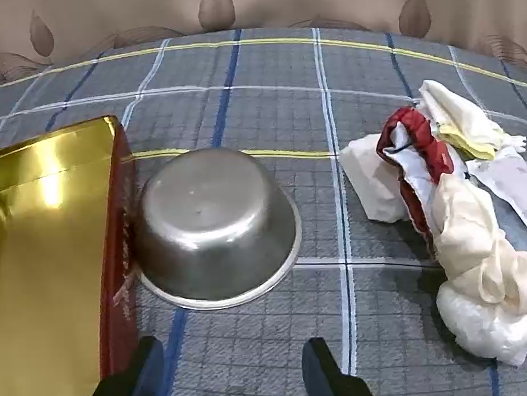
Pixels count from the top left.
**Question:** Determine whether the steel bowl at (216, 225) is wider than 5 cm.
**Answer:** Yes

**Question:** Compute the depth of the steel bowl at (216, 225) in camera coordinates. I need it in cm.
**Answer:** 20.7 cm

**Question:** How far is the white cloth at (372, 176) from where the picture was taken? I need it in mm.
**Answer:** 235 mm

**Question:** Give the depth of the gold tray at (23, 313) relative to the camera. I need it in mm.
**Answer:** 228 mm

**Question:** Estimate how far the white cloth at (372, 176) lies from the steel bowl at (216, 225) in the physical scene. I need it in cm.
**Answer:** 12.0 cm

